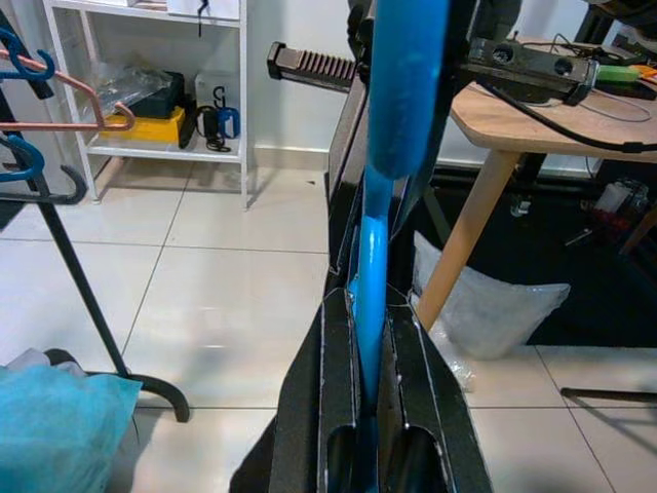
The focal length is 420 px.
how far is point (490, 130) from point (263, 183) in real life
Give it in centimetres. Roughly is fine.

It's about 115 cm.

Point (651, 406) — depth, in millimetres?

That's 1038 mm.

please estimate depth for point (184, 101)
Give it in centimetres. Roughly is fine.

It's roughly 140 cm from the lens.

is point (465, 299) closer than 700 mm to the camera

No.

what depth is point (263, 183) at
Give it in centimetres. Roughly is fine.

Close to 157 cm.

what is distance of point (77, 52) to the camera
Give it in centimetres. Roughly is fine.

123 cm.

